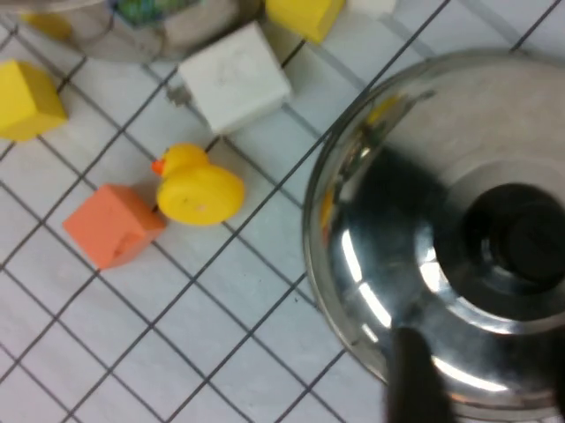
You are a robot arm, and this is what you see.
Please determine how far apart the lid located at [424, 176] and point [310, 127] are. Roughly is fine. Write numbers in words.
eight centimetres
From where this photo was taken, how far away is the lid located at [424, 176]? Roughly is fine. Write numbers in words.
twenty-eight centimetres
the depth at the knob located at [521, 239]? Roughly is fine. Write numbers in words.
twenty-four centimetres
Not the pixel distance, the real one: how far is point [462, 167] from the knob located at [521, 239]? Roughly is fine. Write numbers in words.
five centimetres
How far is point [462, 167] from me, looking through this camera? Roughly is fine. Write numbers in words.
twenty-seven centimetres
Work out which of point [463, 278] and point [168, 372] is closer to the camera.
point [463, 278]
